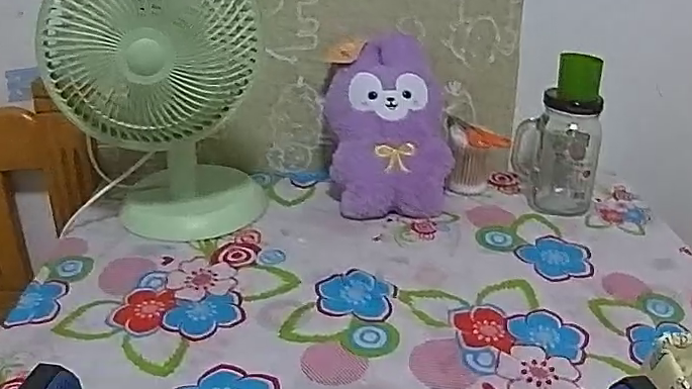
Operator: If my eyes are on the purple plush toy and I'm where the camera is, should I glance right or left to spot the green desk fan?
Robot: left
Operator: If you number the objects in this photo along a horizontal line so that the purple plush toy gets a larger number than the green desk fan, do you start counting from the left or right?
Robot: left
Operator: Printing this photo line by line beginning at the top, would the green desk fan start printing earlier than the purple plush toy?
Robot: yes
